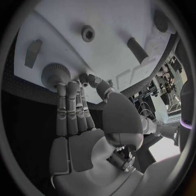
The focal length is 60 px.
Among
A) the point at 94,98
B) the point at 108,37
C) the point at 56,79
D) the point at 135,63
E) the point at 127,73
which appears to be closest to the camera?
the point at 108,37

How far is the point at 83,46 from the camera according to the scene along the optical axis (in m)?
0.061

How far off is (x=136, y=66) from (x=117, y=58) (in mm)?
93

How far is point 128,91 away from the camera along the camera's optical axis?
1.216 feet

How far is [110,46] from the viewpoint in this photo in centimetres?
7.1

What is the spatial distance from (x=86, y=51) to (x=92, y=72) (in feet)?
0.180

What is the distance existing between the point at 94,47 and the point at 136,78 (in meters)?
0.240

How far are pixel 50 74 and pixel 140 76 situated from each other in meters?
0.314

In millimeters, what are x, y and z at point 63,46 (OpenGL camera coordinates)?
(-47, 59, -57)

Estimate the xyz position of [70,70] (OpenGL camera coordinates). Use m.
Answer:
(-0.051, 0.045, -0.097)

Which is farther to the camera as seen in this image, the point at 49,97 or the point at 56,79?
the point at 49,97

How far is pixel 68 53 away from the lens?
0.069 meters

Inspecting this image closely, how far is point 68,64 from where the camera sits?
86 mm

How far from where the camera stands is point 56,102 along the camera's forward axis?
186 mm

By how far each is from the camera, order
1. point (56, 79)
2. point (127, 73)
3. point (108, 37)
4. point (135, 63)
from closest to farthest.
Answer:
point (108, 37) < point (56, 79) < point (135, 63) < point (127, 73)

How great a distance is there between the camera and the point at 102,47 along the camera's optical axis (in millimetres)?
70

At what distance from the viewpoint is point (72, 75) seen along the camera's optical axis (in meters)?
0.110

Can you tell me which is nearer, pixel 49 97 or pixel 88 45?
pixel 88 45

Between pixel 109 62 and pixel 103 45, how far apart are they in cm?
3.8

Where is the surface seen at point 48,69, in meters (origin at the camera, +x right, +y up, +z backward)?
(-0.080, 0.038, -0.067)

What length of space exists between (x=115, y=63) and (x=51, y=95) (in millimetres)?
193

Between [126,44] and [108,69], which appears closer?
[126,44]

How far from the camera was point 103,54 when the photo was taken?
81 mm
